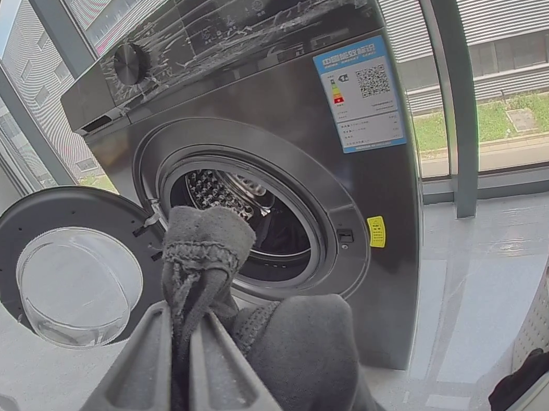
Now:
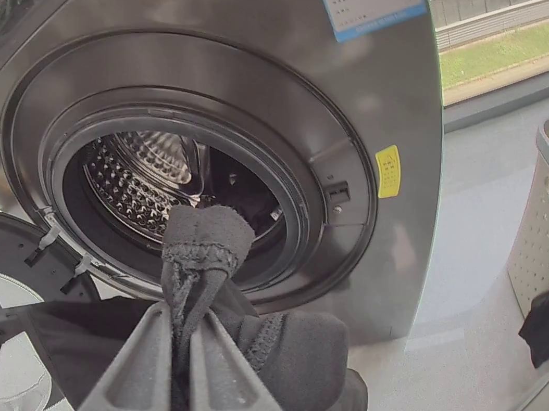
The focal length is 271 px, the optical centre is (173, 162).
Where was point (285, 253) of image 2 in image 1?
[310, 268]
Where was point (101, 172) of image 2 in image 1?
[196, 180]
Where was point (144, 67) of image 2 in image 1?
[235, 139]
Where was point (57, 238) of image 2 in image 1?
[157, 221]
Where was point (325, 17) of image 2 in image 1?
[338, 138]
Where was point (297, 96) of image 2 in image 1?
[320, 175]
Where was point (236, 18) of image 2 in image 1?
[287, 130]
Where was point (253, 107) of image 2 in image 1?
[294, 174]
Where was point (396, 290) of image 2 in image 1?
[391, 321]
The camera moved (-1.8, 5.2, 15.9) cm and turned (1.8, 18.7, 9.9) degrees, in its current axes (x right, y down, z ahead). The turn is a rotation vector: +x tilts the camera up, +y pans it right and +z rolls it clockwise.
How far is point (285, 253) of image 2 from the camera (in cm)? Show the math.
In image 1: (310, 268)
Lens distortion: too large to triangulate
Depth: about 29.4 cm
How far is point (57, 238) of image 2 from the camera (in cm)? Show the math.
In image 1: (157, 221)
Lens distortion: too large to triangulate
Depth: about 40.7 cm
